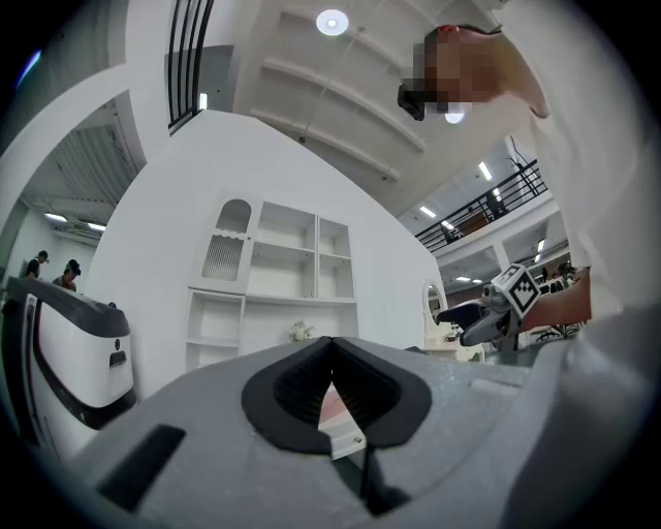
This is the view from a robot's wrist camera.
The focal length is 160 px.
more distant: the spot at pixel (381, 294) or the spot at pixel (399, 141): the spot at pixel (399, 141)
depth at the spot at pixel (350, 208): 1.79 m
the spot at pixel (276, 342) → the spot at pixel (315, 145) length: 5.50 m
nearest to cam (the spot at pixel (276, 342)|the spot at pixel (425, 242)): the spot at pixel (276, 342)
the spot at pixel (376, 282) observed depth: 1.53 m
